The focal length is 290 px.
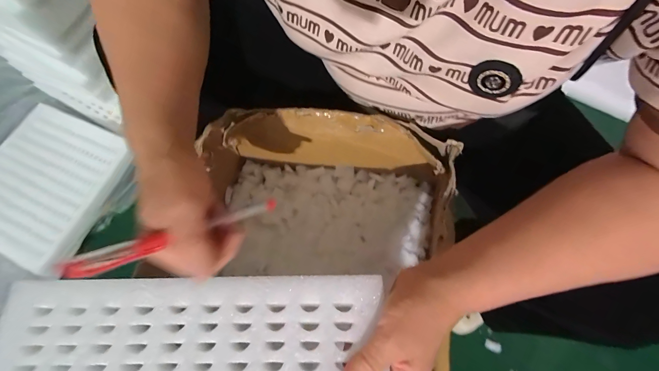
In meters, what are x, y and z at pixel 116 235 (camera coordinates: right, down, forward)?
(-0.531, 0.125, 0.731)

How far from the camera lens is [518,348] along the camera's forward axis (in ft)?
2.189

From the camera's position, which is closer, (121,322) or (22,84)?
(121,322)

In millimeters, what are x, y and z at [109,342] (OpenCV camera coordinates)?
(-192, 136, 255)

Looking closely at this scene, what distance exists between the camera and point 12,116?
817 millimetres

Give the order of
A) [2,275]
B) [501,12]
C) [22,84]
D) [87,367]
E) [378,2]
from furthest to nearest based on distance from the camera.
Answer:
[22,84], [2,275], [87,367], [378,2], [501,12]

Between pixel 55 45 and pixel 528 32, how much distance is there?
708 mm

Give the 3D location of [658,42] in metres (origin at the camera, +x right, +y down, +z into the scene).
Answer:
(0.170, -0.074, 0.152)

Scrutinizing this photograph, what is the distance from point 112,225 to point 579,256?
875 millimetres

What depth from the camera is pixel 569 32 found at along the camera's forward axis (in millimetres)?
163

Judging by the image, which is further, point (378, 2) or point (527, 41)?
point (378, 2)

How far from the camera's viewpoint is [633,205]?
0.205 meters

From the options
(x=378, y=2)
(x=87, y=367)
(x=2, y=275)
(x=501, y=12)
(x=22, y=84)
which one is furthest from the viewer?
(x=22, y=84)

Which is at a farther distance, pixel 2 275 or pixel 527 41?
pixel 2 275

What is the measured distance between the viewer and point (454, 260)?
0.834 feet

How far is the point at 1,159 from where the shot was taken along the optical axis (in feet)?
2.422

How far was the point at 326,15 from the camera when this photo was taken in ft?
0.754

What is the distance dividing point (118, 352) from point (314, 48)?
31.8 centimetres

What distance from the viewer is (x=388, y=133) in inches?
14.74

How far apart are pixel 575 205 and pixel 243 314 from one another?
11.32 inches

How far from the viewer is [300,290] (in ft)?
0.883

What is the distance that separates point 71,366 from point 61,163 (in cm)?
85.3

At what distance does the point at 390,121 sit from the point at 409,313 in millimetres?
223
